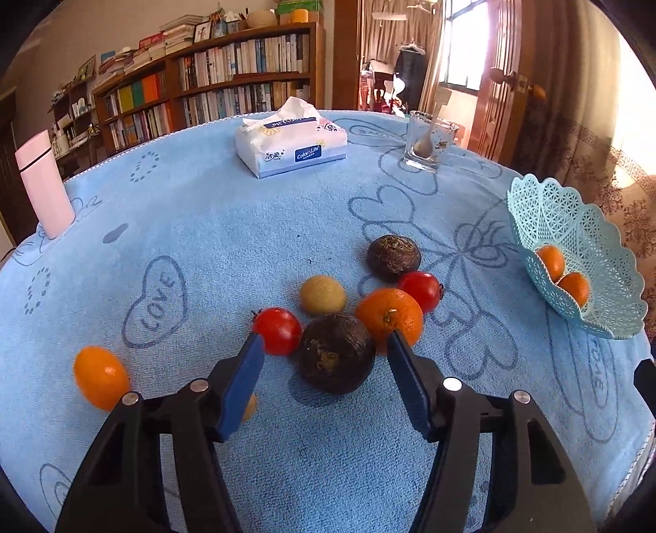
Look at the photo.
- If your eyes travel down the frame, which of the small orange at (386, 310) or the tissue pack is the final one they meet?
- the small orange
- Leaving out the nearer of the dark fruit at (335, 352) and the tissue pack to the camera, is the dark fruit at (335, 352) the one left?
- no
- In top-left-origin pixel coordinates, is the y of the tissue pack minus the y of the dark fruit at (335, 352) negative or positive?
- negative
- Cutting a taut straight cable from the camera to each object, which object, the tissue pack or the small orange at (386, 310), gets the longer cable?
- the tissue pack
